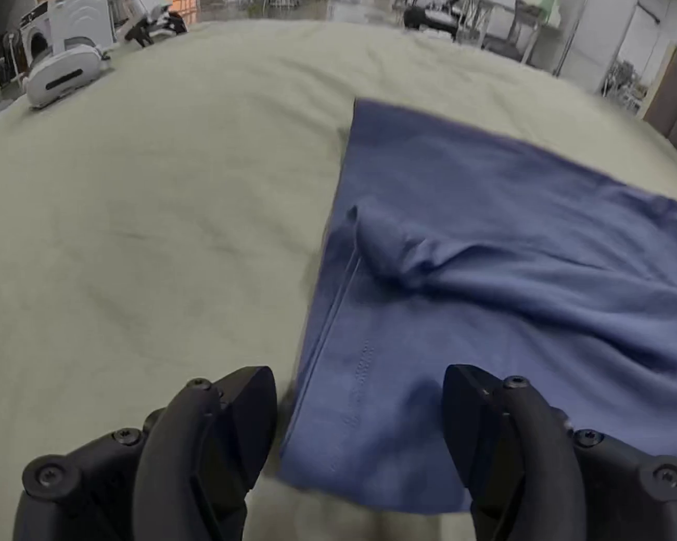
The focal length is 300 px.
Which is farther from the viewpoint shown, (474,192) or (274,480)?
(474,192)

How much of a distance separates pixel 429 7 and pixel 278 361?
167.76 inches

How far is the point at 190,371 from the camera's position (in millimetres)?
115

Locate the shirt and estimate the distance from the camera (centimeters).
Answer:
(536, 299), 14.9 centimeters

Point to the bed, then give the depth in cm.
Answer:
(130, 243), 15.1 cm

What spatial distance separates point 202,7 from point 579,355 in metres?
7.255

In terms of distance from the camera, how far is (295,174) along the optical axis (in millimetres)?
196

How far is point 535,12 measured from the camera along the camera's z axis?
74.29 inches

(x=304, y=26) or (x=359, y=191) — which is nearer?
(x=359, y=191)

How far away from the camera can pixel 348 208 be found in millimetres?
174

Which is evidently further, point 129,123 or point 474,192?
point 129,123

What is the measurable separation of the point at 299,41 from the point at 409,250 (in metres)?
0.522

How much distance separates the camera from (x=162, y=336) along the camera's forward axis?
4.84 inches

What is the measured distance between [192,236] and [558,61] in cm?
395.2

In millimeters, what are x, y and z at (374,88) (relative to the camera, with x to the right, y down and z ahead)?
(41, -218, 307)

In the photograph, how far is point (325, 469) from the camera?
0.104 metres

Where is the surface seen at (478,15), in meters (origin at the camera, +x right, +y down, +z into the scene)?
(1.857, -3.412, 2.630)

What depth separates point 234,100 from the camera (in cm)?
26.6

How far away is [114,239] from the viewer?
15.1cm
